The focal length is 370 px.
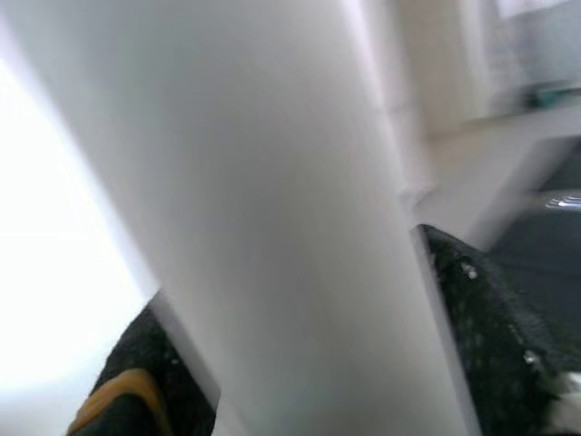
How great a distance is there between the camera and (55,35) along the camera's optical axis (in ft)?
0.20

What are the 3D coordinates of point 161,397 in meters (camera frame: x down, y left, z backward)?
(0.031, 0.022, -0.060)

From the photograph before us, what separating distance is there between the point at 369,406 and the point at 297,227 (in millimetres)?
32

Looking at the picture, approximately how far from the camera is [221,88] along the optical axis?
2.05 inches

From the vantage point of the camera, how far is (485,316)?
0.207 feet

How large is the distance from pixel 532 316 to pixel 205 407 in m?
0.06

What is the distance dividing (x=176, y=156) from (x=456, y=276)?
0.182ft

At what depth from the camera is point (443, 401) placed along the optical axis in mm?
63

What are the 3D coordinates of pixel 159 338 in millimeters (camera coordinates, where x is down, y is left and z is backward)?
(23, 24, -66)

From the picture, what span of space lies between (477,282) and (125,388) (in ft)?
0.21

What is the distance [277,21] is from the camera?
0.159 feet

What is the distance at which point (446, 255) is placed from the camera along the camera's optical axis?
7.5 cm

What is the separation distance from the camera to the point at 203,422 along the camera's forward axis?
0.07 m

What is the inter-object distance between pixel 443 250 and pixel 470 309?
0.01 meters

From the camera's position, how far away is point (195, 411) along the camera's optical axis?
6.5 centimetres

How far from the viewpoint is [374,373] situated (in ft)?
0.19

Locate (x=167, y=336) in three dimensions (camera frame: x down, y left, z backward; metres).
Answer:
(0.023, 0.023, -0.066)
